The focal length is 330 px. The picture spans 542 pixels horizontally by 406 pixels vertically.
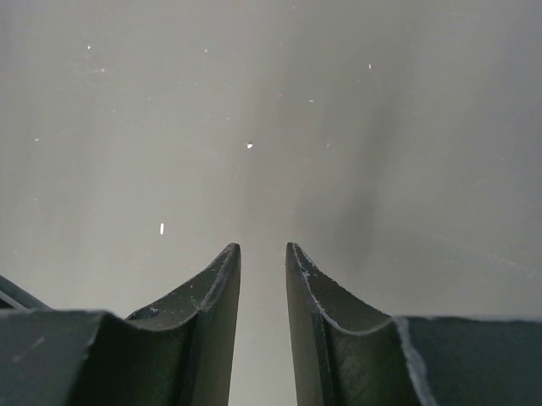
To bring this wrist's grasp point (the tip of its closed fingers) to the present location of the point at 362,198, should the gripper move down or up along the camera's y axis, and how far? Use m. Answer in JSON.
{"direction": "up", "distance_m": 0.024}

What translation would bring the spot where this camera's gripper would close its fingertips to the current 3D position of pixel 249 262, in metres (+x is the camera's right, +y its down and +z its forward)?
(-0.010, 0.016, 0.064)

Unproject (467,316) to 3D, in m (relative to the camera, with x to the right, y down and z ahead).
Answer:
(0.101, 0.057, 0.169)

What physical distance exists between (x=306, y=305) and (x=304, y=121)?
129 mm

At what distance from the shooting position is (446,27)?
0.156 m

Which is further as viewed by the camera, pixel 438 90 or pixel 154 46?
pixel 154 46

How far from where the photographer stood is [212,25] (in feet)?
0.661

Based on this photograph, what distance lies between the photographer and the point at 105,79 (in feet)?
0.781

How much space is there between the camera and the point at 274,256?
0.676ft

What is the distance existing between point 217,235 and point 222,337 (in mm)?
134

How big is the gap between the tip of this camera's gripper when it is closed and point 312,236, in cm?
5.4

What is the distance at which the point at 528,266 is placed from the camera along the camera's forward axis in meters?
0.156

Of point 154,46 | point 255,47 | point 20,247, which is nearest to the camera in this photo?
point 255,47

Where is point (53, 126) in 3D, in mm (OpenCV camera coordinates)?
(-175, -64, 264)

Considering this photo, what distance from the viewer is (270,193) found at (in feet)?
0.662

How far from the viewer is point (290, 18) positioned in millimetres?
183

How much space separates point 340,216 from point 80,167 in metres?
0.204

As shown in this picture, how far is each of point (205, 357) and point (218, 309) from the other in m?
0.017

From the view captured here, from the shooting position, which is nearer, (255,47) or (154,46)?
(255,47)

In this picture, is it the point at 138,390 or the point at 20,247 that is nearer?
the point at 138,390

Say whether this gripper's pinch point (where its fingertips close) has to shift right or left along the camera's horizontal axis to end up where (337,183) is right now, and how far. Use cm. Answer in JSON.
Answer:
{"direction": "right", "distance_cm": 4.1}

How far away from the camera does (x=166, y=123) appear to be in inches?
8.80

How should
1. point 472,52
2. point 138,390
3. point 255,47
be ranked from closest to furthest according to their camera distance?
point 138,390
point 472,52
point 255,47

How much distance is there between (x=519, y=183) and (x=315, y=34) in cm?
12.7

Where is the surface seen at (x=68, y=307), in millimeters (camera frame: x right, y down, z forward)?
(-177, 89, 287)

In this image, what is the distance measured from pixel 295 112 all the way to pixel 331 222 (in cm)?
6.6

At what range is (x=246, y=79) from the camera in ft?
0.649
